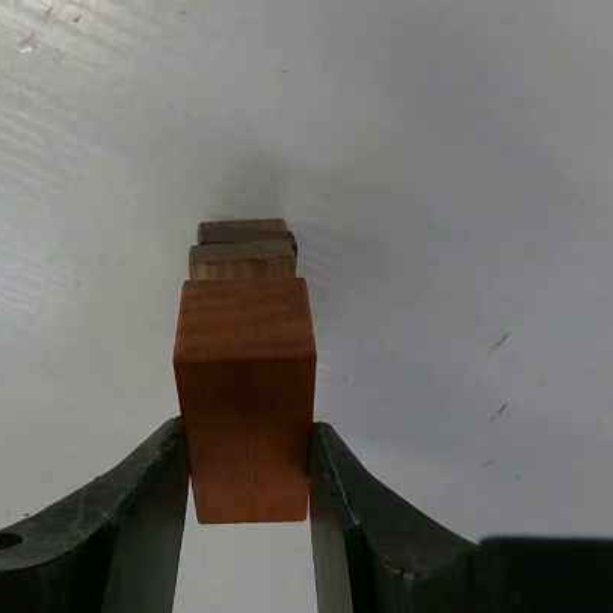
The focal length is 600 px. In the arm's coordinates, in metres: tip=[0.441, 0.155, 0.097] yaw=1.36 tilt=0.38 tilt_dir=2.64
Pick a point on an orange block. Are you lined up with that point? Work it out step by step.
Orange block: pixel (245, 396)
Going straight down, the gripper lands at: (248, 434)
Offset right in the picture ≈ -0.001 m
Offset up in the picture ≈ 0.019 m
Picture right, in the arm's axes = (cos(yaw), sin(yaw)) = (cos(1.36), sin(1.36)) = (0.209, 0.978)
Picture up, in the arm's axes = (-sin(yaw), cos(yaw)) = (-0.978, 0.209)
Move = offset right × picture right + offset up × picture up = -0.001 × (0.209, 0.978) + 0.019 × (-0.978, 0.209) = (-0.019, 0.003) m
Goal = tip + move = (0.441, 0.155) + (-0.019, 0.003) = (0.422, 0.158) m
Distance to move = √((-0.019)² + 0.003²) = 0.019 m
Lined up (within 0.02 m)? 0.019 < 0.02, so yes
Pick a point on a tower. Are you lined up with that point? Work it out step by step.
Tower: pixel (245, 249)
Going straight down, the gripper lands at: (248, 434)
Offset right in the picture ≈ 0.003 m
Offset up in the picture ≈ 0.034 m
Picture right, in the arm's axes = (cos(yaw), sin(yaw)) = (cos(1.36), sin(1.36)) = (0.209, 0.978)
Picture up, in the arm's axes = (-sin(yaw), cos(yaw)) = (-0.978, 0.209)
Move = offset right × picture right + offset up × picture up = 0.003 × (0.209, 0.978) + 0.034 × (-0.978, 0.209) = (-0.033, 0.010) m
Goal = tip + move = (0.441, 0.155) + (-0.033, 0.010) = (0.408, 0.165) m
Distance to move = √((-0.033)² + 0.010²) = 0.034 m
Lined up (within 0.02 m)? 0.034 ≥ 0.02, so no
